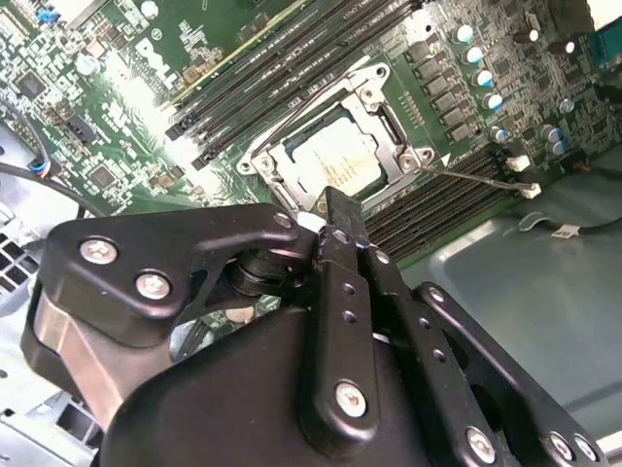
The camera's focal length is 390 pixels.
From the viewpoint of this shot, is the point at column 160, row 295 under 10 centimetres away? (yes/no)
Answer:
Yes.
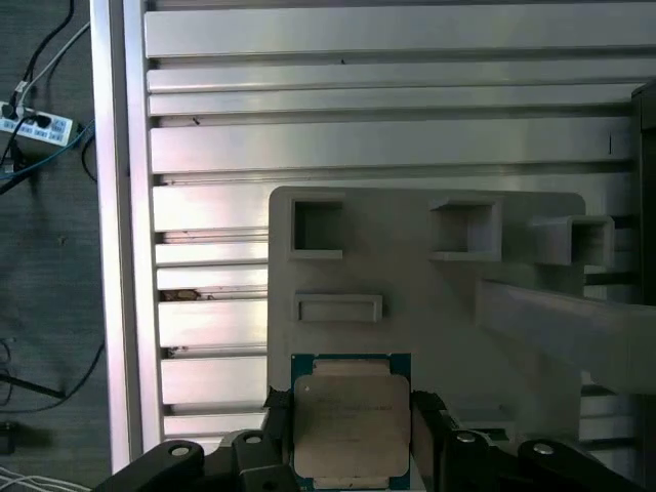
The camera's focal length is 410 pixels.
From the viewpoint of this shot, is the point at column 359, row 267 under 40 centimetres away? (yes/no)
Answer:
Yes.
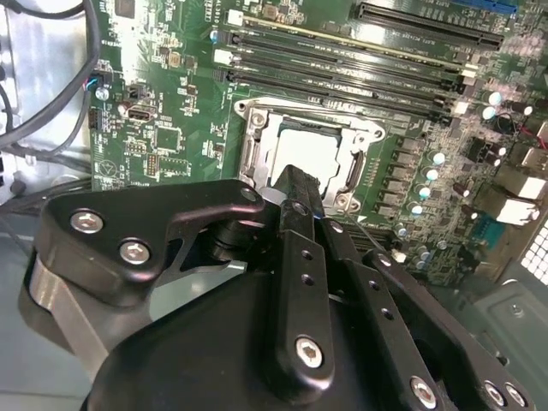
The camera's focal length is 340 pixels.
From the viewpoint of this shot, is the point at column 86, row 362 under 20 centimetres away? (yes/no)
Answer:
Yes.
